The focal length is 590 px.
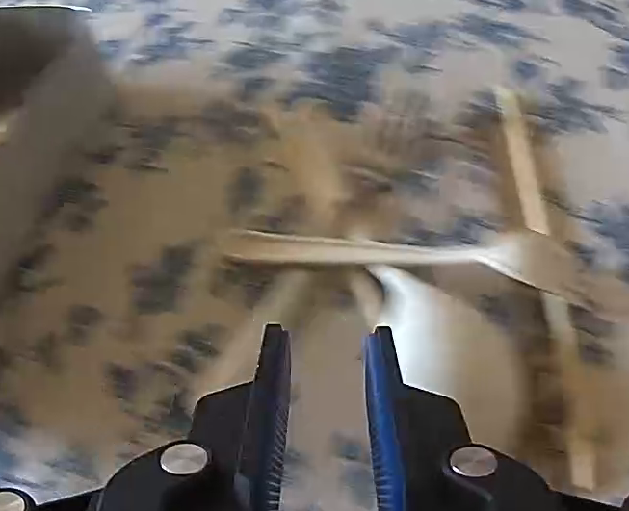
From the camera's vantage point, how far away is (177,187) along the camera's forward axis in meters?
0.271

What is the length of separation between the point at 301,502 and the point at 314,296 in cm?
8.0

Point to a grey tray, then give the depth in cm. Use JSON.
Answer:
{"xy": [23, 168], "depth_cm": 24.5}

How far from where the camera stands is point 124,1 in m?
0.372

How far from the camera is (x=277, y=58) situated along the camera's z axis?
31.5cm

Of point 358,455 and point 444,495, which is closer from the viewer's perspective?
point 444,495

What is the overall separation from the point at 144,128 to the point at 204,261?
0.308 feet

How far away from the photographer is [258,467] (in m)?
0.082

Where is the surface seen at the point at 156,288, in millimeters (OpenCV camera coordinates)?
(-66, 14, 242)

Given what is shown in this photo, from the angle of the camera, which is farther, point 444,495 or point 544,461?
point 544,461

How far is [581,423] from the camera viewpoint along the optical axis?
0.623 feet

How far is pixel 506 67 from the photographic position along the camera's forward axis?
294 mm

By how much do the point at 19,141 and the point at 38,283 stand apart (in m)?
0.064

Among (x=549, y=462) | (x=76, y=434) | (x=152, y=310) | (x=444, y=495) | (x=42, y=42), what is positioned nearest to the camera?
(x=444, y=495)

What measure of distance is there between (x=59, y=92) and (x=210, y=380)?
0.502ft

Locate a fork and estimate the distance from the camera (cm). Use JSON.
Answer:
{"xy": [389, 255], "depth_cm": 23.3}

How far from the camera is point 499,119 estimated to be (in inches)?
10.78

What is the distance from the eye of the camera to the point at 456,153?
26.5 cm

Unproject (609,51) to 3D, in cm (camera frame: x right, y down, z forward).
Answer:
(17.0, -11.4, 29.6)
